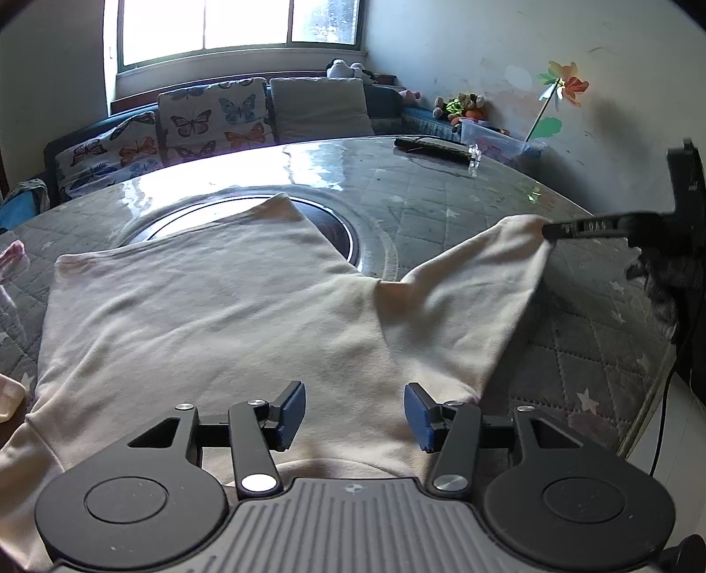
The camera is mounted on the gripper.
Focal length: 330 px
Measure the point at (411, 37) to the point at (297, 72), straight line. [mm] 946mm
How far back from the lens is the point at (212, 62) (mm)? 1778mm
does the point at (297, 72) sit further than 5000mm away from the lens no
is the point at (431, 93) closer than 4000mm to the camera yes
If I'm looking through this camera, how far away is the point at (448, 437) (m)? 0.079m
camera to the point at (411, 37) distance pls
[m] 1.827m
